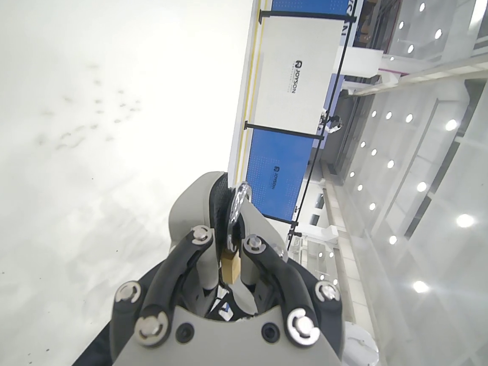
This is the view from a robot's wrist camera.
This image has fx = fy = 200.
Q: will need to grip the white banner at 298,53, how wide is it
A rough figure will do.
A: Somewhere near 1.0 metres.
